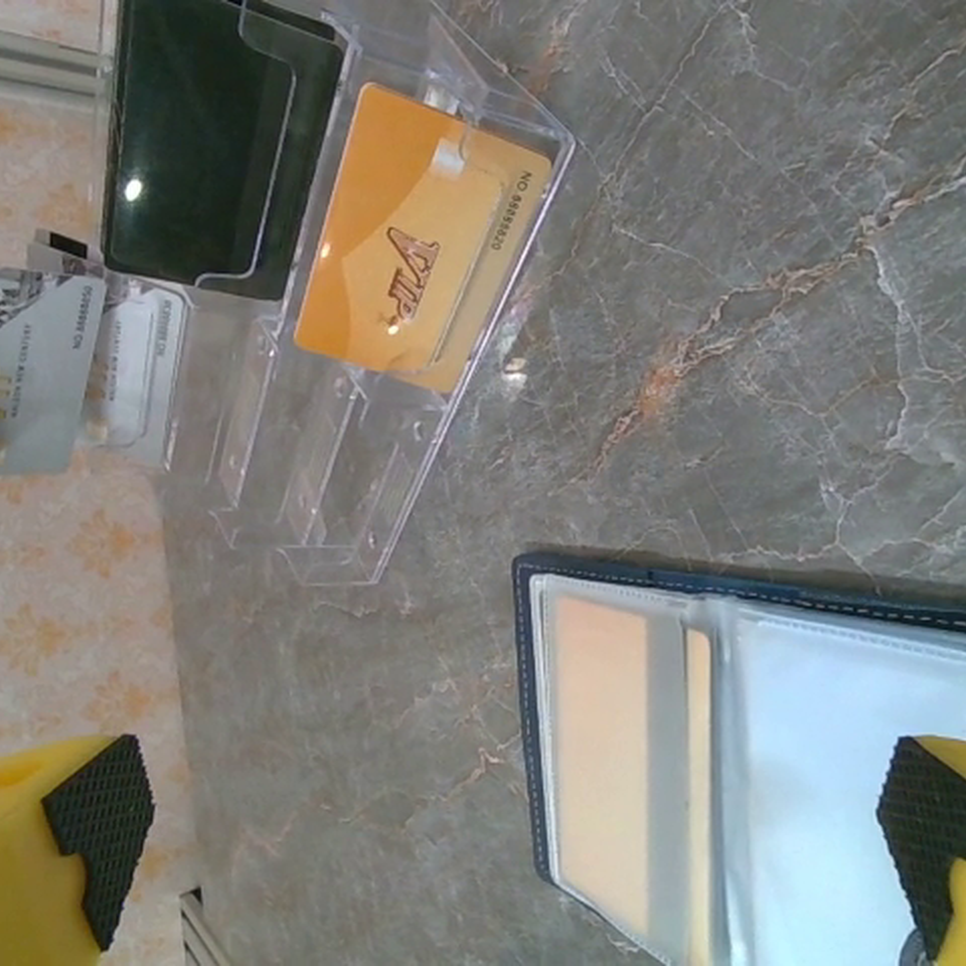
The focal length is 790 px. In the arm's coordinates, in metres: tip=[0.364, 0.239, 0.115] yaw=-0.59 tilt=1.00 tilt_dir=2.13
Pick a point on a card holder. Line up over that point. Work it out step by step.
Card holder: pixel (826, 725)
Where the gripper would land: (903, 640)
Gap right in the image ≈ -0.016 m
Gap up in the image ≈ -0.021 m
Image right, in the arm's axes = (cos(yaw), sin(yaw)) = (cos(-0.59), sin(-0.59)) = (0.831, -0.556)
Image up, in the arm's axes = (-sin(yaw), cos(yaw)) = (0.556, 0.831)
Move = gap right × image right + gap up × image up = -0.016 × (0.831, -0.556) + (-0.021) × (0.556, 0.831) = (-0.025, -0.009) m
Goal = tip + move = (0.364, 0.239) + (-0.025, -0.009) = (0.339, 0.230) m
Distance to move = √((-0.025)² + (-0.009)²) = 0.027 m
Lined up to begin with (within 0.02 m)? 0.027 ≥ 0.02, so no
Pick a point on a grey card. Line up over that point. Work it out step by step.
Grey card: pixel (11, 353)
Where the gripper would land: (903, 640)
Gap right in the image ≈ -0.245 m
Gap up in the image ≈ 0.060 m
Image right, in the arm's axes = (cos(yaw), sin(yaw)) = (cos(-0.59), sin(-0.59)) = (0.831, -0.556)
Image up, in the arm's axes = (-sin(yaw), cos(yaw)) = (0.556, 0.831)
Move = gap right × image right + gap up × image up = -0.245 × (0.831, -0.556) + 0.060 × (0.556, 0.831) = (-0.170, 0.186) m
Goal = tip + move = (0.364, 0.239) + (-0.170, 0.186) = (0.194, 0.425) m
Distance to move = √((-0.170)² + 0.186²) = 0.252 m
Lined up to begin with (within 0.02 m)? 0.252 ≥ 0.02, so no
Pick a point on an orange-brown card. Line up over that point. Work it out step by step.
Orange-brown card: pixel (608, 745)
Where the gripper would land: (903, 640)
Gap right in the image ≈ -0.077 m
Gap up in the image ≈ -0.048 m
Image right, in the arm's axes = (cos(yaw), sin(yaw)) = (cos(-0.59), sin(-0.59)) = (0.831, -0.556)
Image up, in the arm's axes = (-sin(yaw), cos(yaw)) = (0.556, 0.831)
Move = gap right × image right + gap up × image up = -0.077 × (0.831, -0.556) + (-0.048) × (0.556, 0.831) = (-0.091, 0.003) m
Goal = tip + move = (0.364, 0.239) + (-0.091, 0.003) = (0.273, 0.242) m
Distance to move = √((-0.091)² + 0.003²) = 0.091 m
Lined up to begin with (within 0.02 m)? 0.091 ≥ 0.02, so no
